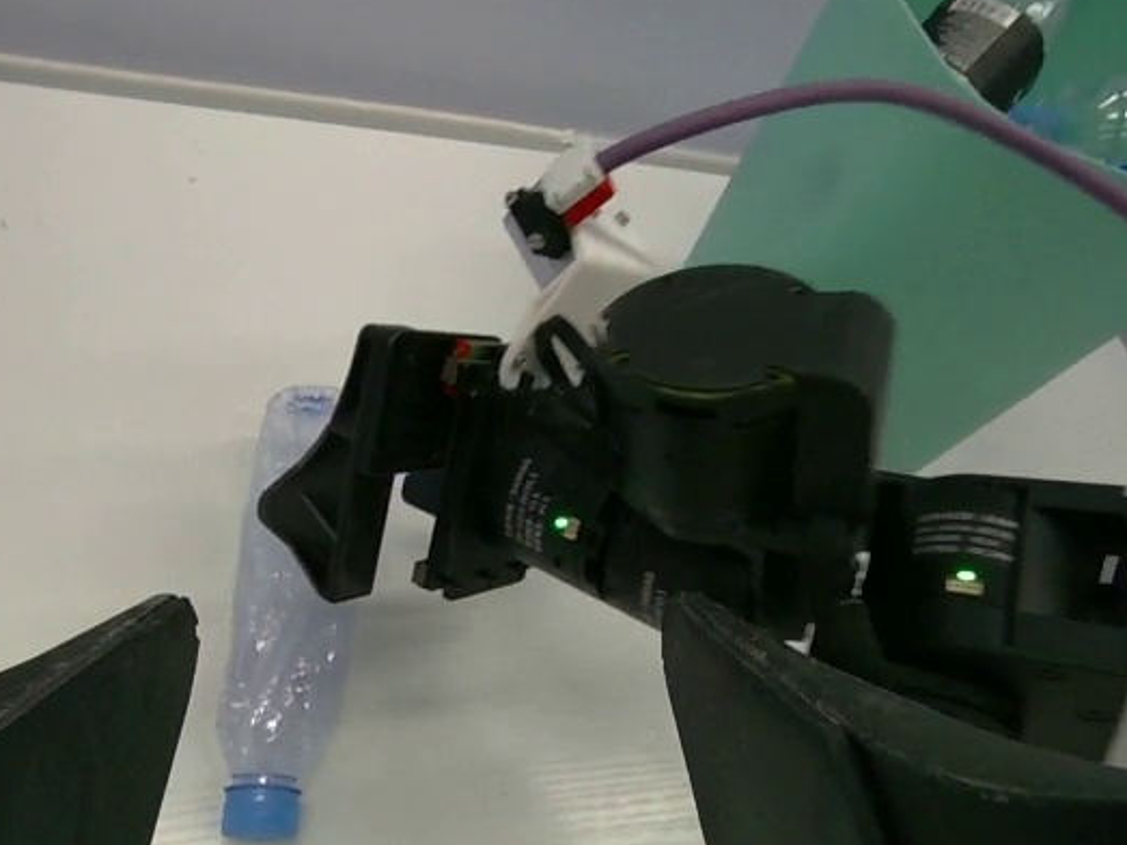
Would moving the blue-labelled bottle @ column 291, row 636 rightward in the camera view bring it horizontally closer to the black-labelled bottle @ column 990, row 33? yes
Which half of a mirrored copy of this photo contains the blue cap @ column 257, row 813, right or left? right
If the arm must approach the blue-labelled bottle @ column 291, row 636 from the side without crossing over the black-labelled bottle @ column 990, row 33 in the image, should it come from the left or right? left
